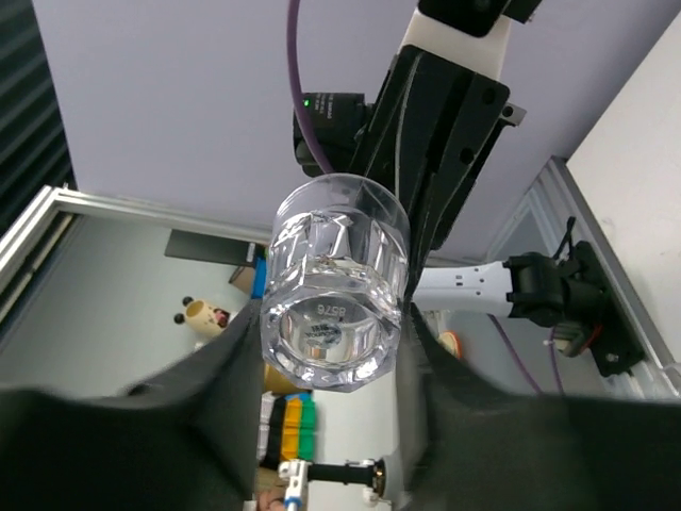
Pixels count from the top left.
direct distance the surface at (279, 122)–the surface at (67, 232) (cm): 307.3
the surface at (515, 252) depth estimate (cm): 83.3
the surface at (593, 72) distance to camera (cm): 64.3
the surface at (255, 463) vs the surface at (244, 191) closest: surface at (255, 463)
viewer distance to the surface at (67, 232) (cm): 306.9
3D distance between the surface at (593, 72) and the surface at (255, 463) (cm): 75.5
